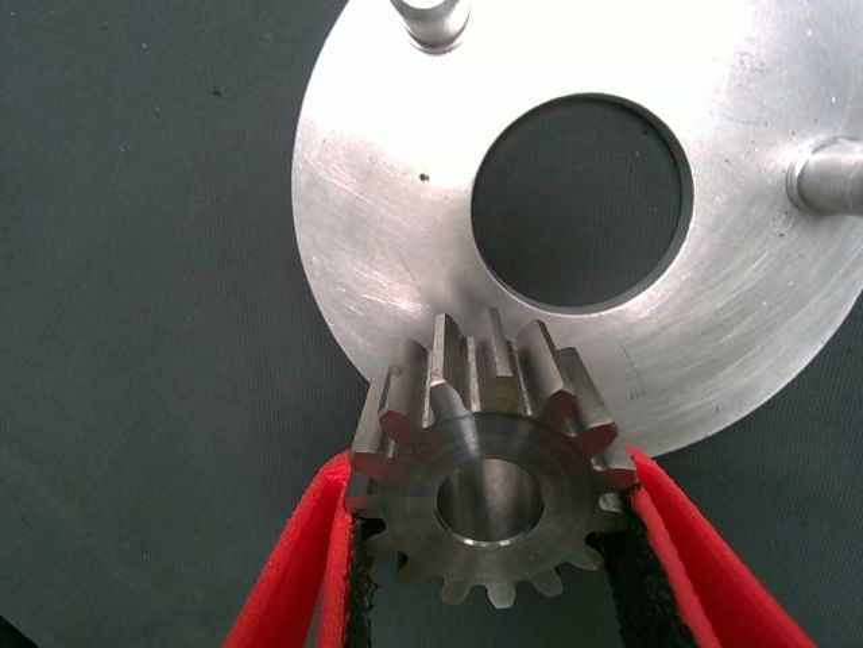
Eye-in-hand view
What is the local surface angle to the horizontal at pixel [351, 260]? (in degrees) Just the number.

1

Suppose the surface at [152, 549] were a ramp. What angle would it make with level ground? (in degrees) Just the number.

0

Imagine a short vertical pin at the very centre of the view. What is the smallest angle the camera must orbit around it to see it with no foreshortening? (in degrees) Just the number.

72

